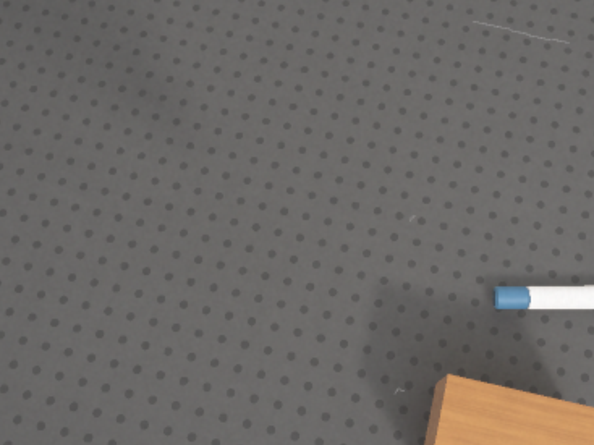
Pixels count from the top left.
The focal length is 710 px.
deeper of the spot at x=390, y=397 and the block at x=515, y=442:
the spot at x=390, y=397
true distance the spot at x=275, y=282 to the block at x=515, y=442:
4.6 inches
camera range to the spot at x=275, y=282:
11.9 inches
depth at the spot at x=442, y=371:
11.2 inches
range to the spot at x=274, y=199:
12.3 inches
